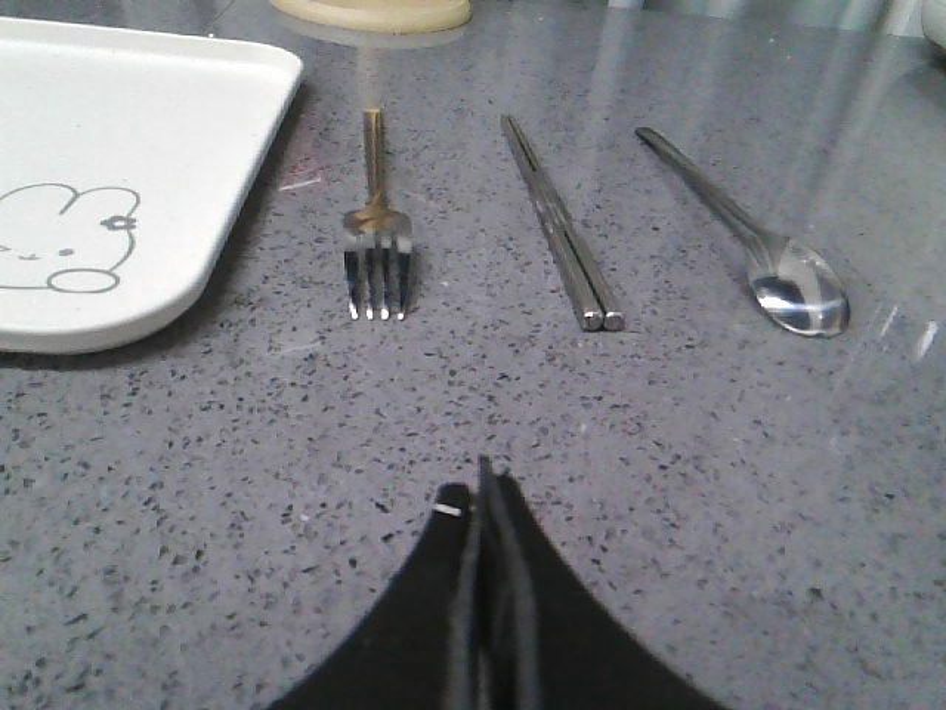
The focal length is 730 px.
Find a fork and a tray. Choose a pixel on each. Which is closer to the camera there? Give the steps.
Fork: at (379, 243), depth ≈ 23.7 cm
Tray: at (136, 133), depth ≈ 32.0 cm
Depths: 23.7 < 32.0
Closer to the camera: fork
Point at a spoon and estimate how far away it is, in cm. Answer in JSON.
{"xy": [793, 281], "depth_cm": 26.9}
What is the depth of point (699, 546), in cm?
17.2
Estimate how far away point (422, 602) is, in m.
0.08
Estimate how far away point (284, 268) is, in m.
0.25
